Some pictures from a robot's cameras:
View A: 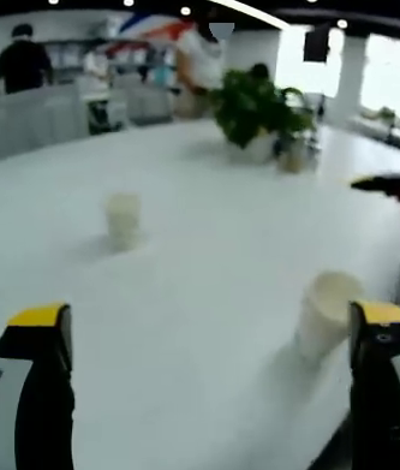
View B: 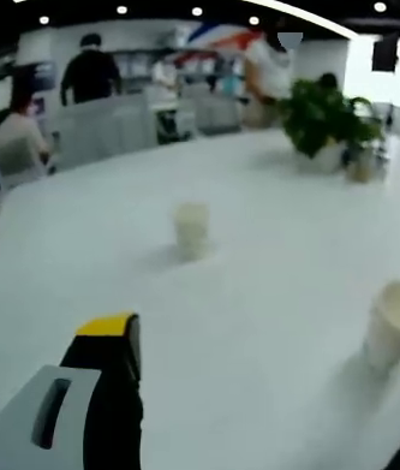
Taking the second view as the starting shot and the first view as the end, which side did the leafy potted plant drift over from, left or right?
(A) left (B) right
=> (B) right
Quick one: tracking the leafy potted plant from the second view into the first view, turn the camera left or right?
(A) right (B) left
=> (B) left
